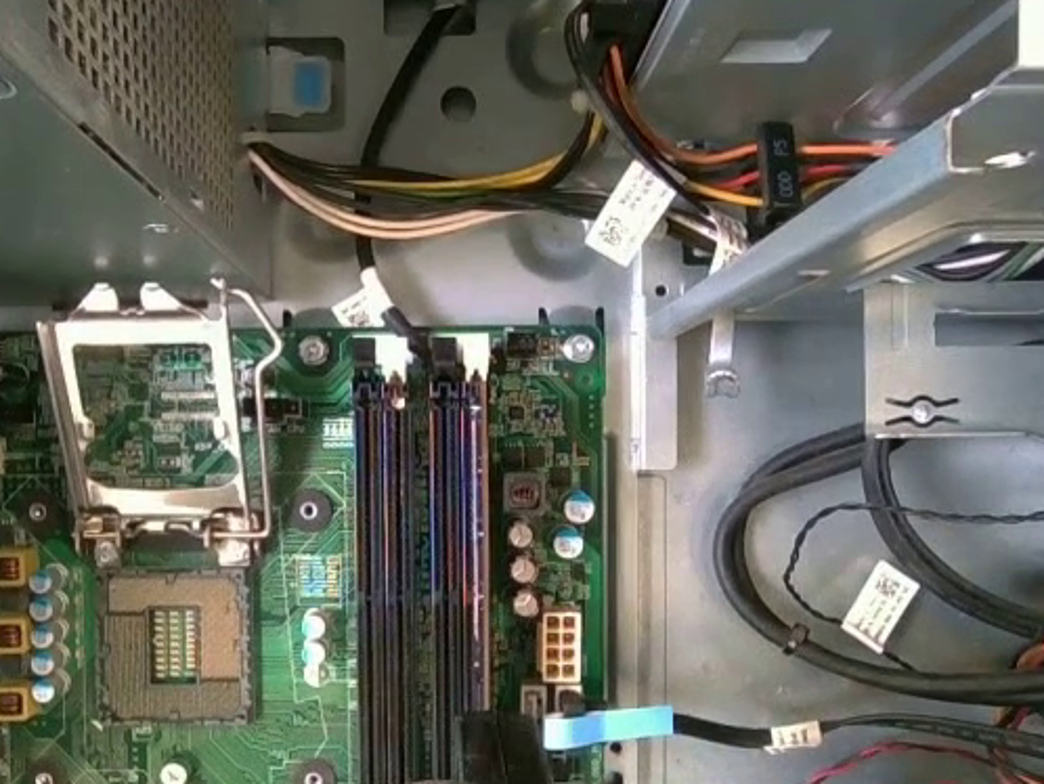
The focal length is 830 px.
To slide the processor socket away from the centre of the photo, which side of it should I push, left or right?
right
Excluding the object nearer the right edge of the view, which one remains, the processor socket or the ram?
the processor socket
